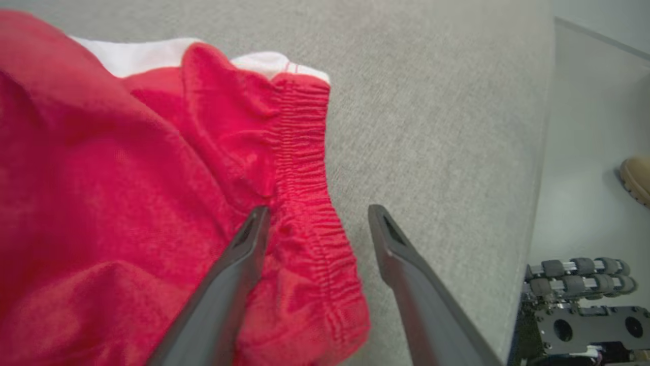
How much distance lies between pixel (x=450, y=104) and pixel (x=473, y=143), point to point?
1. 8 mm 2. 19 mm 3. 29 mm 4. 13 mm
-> 3.
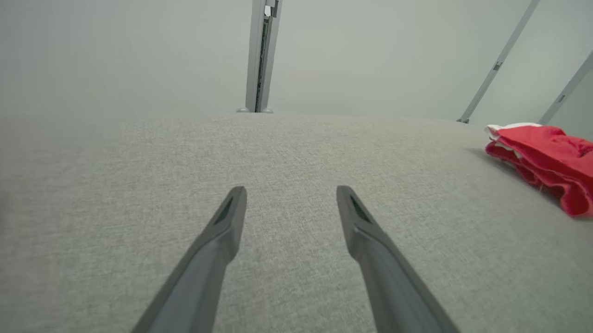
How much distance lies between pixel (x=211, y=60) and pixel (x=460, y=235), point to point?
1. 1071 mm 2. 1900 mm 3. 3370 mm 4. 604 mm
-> 4.
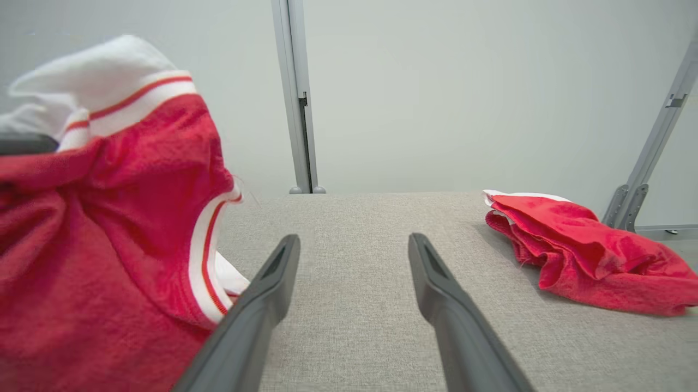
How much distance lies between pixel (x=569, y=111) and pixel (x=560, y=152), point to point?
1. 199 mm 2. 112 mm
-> 2.
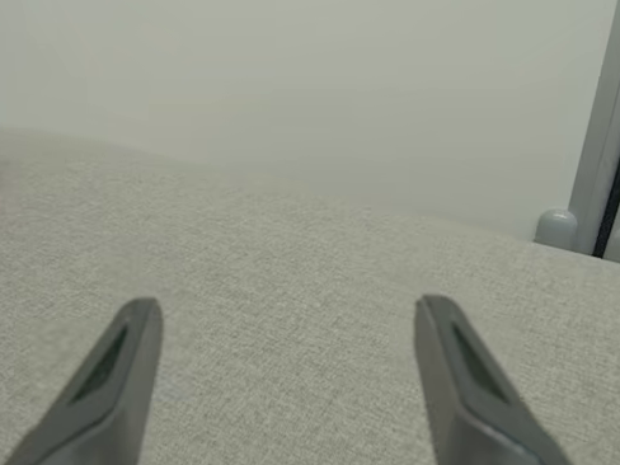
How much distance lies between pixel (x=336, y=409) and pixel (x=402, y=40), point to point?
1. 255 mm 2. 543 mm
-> 2.
